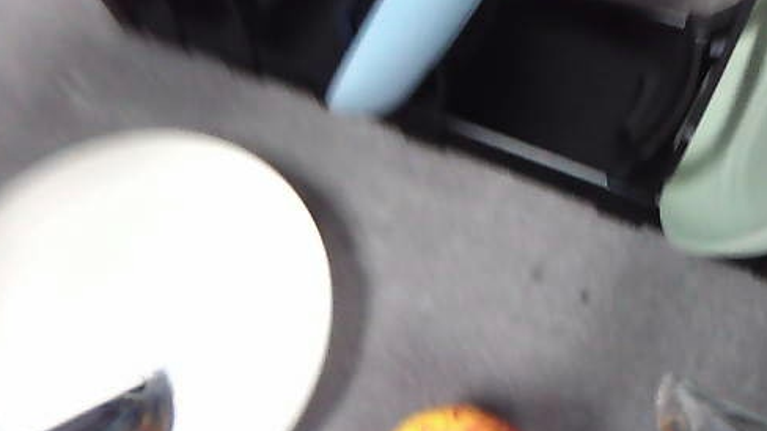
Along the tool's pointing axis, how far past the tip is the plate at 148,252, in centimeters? Approximately 22.6 cm.
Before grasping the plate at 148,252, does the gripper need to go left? yes
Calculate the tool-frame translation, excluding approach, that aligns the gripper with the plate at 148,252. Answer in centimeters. Left by 13.9 cm, then down by 5.6 cm.
